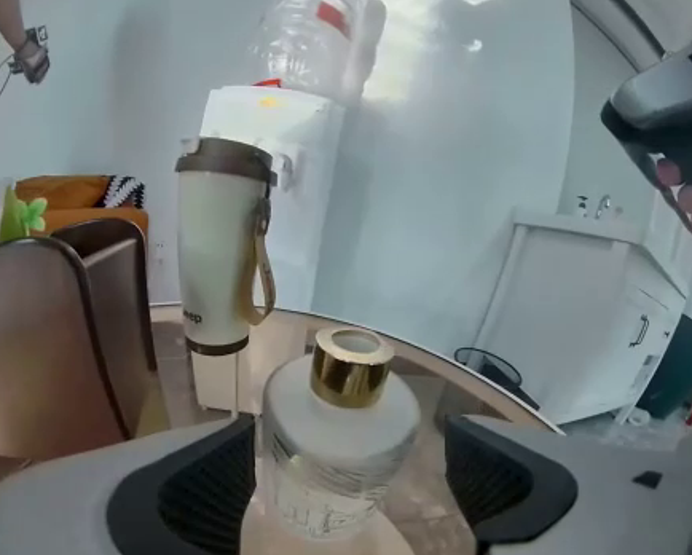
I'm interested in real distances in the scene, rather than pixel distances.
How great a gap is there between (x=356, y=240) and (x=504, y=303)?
627 millimetres

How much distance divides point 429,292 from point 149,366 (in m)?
0.877

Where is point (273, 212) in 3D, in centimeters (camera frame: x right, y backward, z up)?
(-15.6, -50.4, 14.0)

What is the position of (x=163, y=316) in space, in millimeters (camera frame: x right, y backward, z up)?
(-249, -281, -48)

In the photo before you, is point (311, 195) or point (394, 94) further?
point (394, 94)

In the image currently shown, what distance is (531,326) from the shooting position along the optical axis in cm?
69.5

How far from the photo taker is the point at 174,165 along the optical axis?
2.366ft

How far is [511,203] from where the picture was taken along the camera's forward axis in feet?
2.709

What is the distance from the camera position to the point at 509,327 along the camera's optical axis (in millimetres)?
788

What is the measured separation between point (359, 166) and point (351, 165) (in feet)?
0.088

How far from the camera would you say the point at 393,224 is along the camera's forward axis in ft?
2.701

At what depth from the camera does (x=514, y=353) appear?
74.4cm

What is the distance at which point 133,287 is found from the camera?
0.461 ft

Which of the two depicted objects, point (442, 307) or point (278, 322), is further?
point (442, 307)

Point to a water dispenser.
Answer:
(305, 152)

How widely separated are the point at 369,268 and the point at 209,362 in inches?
26.96

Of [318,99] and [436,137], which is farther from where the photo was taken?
[436,137]

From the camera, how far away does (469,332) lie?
37.26 inches

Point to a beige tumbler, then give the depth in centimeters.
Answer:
[225, 271], 19.3 centimeters

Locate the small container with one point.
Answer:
(332, 447)
